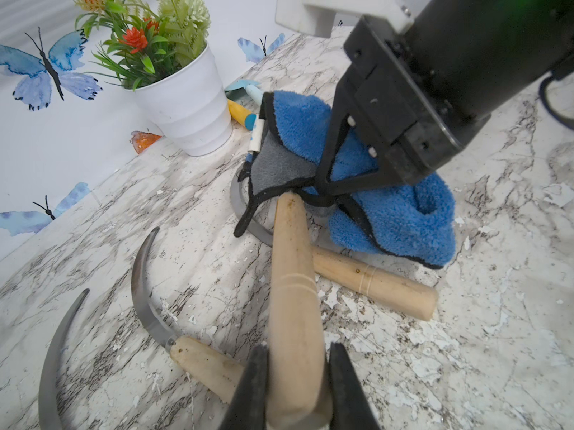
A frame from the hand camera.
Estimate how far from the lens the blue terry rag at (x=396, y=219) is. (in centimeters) 13.4cm.
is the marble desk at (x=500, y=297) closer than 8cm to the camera No.
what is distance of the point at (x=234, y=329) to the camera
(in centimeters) 21.3cm.
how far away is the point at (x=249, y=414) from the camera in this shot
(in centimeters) 6.5cm.
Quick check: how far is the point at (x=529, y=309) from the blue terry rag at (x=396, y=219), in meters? 0.126m.
